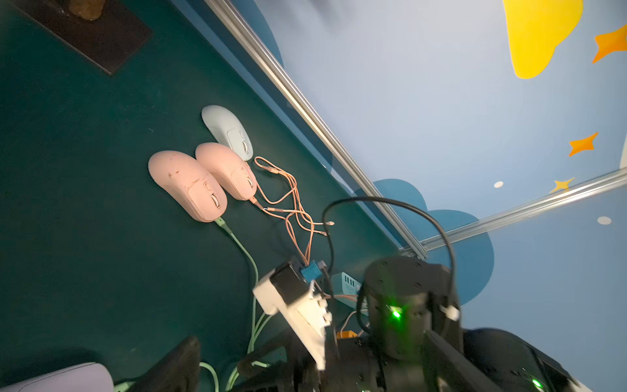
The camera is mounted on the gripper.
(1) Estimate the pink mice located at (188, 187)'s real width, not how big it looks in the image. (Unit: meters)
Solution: I'd put it at 0.054 meters.
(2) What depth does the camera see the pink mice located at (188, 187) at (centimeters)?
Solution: Approximately 27.7 centimeters.
